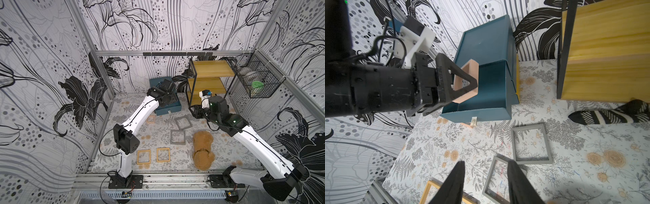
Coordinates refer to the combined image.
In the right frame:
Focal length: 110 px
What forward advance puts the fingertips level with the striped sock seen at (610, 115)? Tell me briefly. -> 20.4 centimeters or so.
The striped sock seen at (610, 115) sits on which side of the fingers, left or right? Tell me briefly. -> Right, I think.
